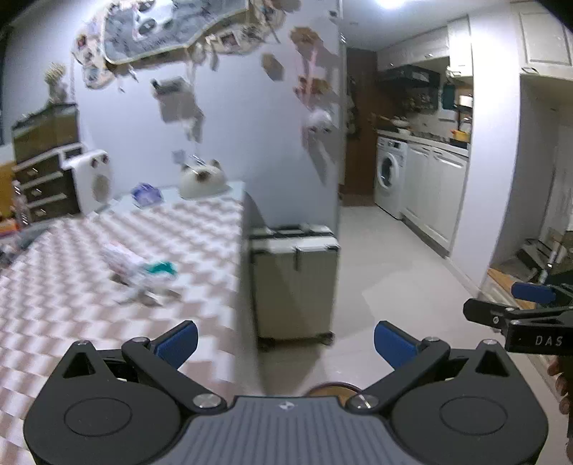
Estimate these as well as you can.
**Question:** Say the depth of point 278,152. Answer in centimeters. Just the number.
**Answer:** 98.6

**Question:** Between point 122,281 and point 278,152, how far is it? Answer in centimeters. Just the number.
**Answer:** 77.7

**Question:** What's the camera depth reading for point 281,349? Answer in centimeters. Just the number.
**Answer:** 120.5

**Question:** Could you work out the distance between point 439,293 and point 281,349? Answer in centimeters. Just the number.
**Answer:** 107.6

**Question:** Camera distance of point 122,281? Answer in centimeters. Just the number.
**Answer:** 42.1

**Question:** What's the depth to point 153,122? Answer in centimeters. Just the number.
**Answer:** 85.9

